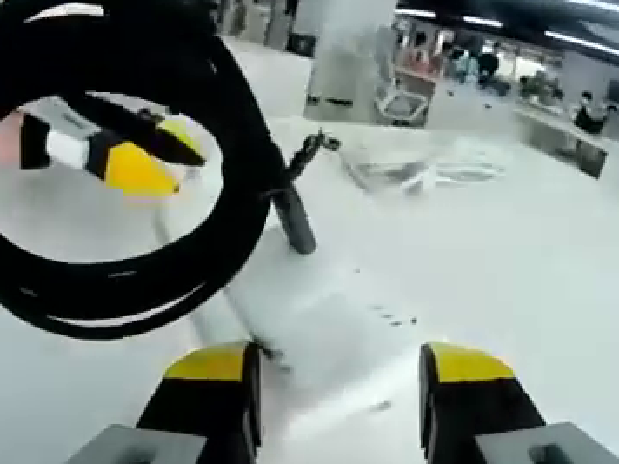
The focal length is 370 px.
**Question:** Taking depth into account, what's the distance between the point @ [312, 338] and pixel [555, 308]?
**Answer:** about 0.6 feet

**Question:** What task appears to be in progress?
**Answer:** Handling a coiled black cable.

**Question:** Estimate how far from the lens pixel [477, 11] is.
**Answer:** about 13.5 feet

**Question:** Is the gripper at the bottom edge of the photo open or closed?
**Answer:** It is open.

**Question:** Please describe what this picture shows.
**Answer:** A coiled black cable is held up by a gripper with yellow and black fingers above a white surface, with the fingers of another gripper in the foreground and people in a large room in the background.

